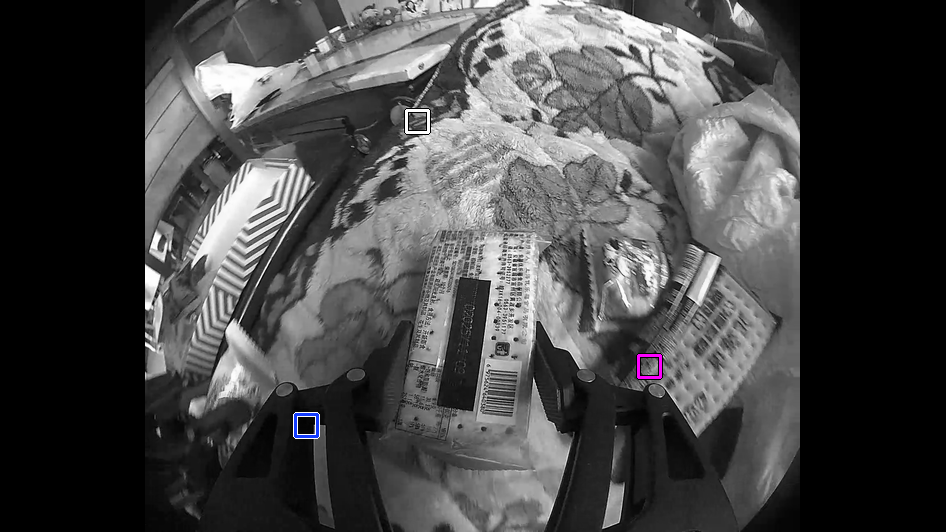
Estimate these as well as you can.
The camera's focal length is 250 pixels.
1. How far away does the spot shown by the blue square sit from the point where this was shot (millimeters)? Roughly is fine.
58 mm, roughly.
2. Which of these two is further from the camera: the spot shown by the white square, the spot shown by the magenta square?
My answer is the spot shown by the white square.
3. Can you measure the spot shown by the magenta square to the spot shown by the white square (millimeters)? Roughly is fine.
315 mm or so.
